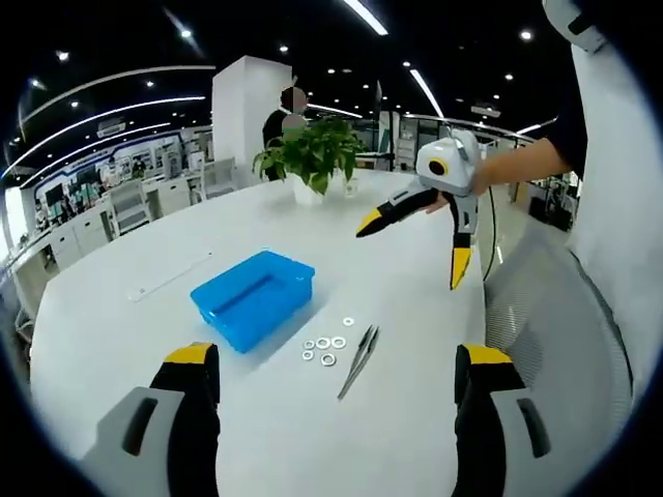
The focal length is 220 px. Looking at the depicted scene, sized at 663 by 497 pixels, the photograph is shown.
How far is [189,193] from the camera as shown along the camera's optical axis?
218.8cm

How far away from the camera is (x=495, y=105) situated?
11.097 ft

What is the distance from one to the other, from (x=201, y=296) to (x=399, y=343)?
299 millimetres

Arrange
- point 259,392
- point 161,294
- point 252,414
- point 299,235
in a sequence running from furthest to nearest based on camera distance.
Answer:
point 299,235, point 161,294, point 259,392, point 252,414

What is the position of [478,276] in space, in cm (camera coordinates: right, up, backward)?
(30.7, -6.0, -39.8)

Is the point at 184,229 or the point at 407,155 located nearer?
the point at 184,229

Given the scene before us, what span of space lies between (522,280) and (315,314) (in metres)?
0.370

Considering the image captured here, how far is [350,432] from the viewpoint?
0.162 meters

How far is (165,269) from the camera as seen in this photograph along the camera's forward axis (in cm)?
40.8

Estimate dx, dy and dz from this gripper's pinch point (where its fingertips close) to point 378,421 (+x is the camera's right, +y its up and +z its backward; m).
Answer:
(0.041, -0.120, -0.055)

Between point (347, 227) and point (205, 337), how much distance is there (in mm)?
473

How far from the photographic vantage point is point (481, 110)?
3777 mm

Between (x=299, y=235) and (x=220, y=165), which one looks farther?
(x=220, y=165)

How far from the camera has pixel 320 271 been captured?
426 mm

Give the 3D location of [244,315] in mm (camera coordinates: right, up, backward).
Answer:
(-140, -102, -307)

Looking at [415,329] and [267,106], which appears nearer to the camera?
[415,329]

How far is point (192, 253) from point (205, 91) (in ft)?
16.762

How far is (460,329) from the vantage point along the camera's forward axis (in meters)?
0.279

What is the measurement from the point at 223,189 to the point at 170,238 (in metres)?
2.142

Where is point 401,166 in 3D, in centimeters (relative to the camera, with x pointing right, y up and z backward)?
(183.6, 232.0, -562.3)

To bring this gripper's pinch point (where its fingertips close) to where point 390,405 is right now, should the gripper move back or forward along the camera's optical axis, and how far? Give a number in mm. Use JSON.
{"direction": "forward", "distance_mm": 72}

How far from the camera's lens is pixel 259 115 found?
9.192 feet

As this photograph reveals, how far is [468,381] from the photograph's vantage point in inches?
2.45

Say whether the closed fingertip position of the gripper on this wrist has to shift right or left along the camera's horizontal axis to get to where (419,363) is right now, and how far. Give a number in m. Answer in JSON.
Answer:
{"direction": "right", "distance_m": 0.102}

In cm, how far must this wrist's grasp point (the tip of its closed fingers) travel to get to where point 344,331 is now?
18.4

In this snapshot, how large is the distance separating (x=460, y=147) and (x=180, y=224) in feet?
2.878

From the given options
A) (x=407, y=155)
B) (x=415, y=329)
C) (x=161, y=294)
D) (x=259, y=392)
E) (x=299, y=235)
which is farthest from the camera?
(x=407, y=155)
